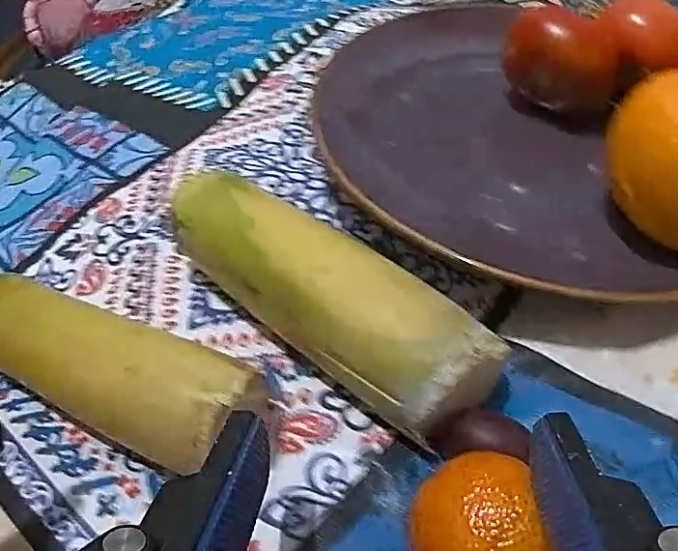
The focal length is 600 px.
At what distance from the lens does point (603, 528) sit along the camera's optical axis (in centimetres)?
7.6

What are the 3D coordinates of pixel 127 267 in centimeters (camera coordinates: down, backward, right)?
(-0.3, -21.5, -8.0)

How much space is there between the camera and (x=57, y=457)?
0.156 meters

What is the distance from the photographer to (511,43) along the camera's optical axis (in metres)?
0.227

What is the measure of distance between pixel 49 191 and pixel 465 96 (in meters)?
0.197

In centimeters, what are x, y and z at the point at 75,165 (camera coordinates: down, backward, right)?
(-5.4, -27.3, -13.1)

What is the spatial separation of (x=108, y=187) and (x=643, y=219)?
219 millimetres

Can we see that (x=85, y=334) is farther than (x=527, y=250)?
No

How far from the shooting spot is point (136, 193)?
24.9cm

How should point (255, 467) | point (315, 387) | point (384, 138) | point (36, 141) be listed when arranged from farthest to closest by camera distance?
point (36, 141)
point (384, 138)
point (315, 387)
point (255, 467)

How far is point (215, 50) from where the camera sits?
1.082 feet

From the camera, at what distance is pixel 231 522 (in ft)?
0.295

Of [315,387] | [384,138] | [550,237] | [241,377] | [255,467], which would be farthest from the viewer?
[384,138]

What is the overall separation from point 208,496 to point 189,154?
203 millimetres

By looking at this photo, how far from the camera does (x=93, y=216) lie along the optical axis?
239mm

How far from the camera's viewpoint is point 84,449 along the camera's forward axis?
15.9cm

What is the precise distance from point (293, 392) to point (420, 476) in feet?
0.143

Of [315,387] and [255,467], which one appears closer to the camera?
[255,467]

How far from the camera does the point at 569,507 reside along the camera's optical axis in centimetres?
8.8

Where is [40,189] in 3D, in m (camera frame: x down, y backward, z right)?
(-0.041, -0.262, -0.146)

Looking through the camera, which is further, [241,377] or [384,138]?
[384,138]

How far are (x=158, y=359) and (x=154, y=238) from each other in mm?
87

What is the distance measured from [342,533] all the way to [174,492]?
2.49 inches
